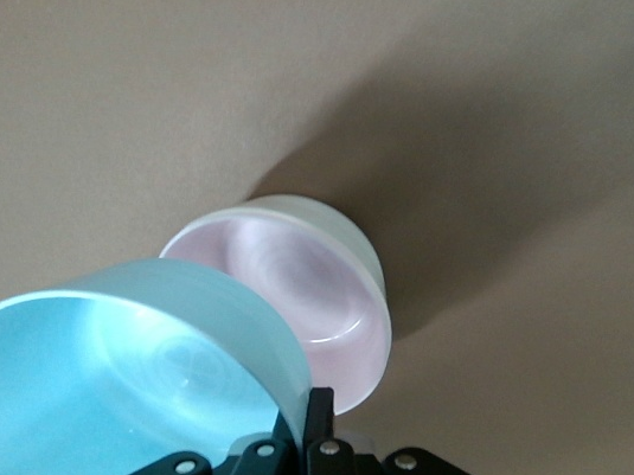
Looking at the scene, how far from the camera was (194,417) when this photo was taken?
18.7 cm

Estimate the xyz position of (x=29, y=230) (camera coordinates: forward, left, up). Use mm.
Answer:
(310, 190, 5)

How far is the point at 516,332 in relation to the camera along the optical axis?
0.240m

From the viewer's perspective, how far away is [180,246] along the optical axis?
0.230 meters

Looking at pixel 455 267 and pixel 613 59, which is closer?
pixel 613 59

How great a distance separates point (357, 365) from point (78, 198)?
195 millimetres

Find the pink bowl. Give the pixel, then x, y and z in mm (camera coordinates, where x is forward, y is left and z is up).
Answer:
(308, 299), at (246, 4, -33)

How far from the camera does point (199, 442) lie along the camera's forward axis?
0.185 meters

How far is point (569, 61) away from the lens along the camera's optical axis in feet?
0.579

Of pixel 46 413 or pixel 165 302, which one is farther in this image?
pixel 46 413

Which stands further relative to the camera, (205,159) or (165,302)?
(205,159)

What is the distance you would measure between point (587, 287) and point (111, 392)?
21.8 cm

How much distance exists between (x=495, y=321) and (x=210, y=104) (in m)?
0.186

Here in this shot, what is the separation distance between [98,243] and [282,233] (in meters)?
0.138

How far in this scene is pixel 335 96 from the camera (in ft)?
0.692

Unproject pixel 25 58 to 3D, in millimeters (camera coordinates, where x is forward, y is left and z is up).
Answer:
(248, 153, 94)

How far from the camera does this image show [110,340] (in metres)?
0.181

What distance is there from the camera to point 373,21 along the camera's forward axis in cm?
19.1

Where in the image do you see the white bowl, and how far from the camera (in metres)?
(359, 242), 0.223 metres
